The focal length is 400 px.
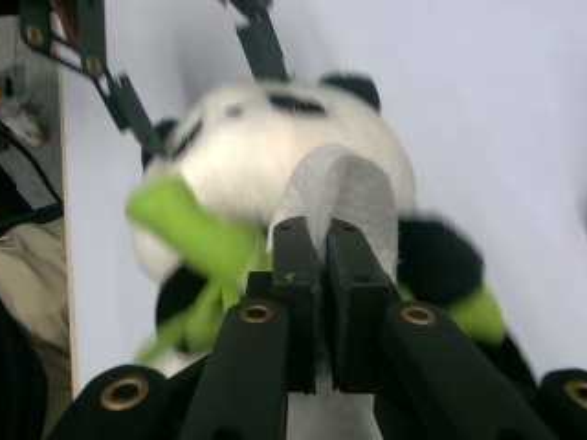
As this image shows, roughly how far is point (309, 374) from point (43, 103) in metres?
1.43

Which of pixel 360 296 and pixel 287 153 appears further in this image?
pixel 287 153

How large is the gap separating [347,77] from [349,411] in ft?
0.59

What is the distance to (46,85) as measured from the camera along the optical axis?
4.057 feet

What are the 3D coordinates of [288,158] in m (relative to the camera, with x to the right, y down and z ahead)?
(-0.002, -0.022, 0.143)

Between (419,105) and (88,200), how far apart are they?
247mm

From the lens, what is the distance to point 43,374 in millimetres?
331

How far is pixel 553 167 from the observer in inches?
10.47

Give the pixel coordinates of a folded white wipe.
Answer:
[343,189]

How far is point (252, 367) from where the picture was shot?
0.183 ft

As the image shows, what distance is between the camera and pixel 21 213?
527 mm

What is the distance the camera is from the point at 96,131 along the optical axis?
0.30m

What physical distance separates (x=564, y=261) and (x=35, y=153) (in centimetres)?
128.9

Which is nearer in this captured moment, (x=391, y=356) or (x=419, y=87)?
(x=391, y=356)

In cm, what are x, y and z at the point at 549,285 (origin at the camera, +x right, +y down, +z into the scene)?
(14.6, 3.7, 23.4)

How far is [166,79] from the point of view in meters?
0.32

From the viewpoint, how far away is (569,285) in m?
0.23

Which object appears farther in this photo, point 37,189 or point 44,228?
point 37,189
